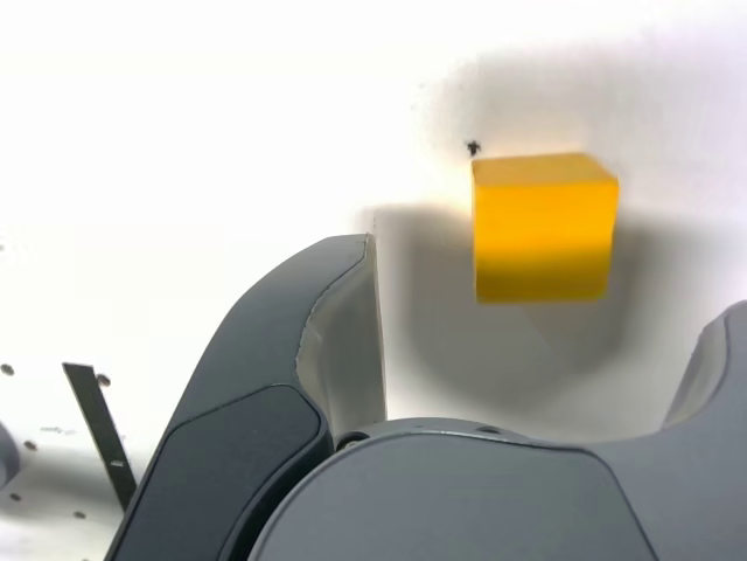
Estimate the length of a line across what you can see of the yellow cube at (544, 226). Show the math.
True size ≈ 3.9 cm
Edges: (474, 229), (613, 225)
Size in pixels = √((613 − 474)² + (229 − 225)²) = 139 px
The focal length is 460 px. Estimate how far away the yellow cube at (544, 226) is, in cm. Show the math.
Distance from the camera = focal length × true size ÷ size in pixels = 460 × 3.9 ÷ 139 = 12.9 cm
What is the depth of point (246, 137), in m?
0.179
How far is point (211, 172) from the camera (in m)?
0.189
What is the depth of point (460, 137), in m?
0.167
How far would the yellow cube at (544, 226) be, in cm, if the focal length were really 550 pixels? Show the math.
Distance from the camera = focal length × true size ÷ size in pixels = 550 × 3.9 ÷ 139 = 15.4 cm
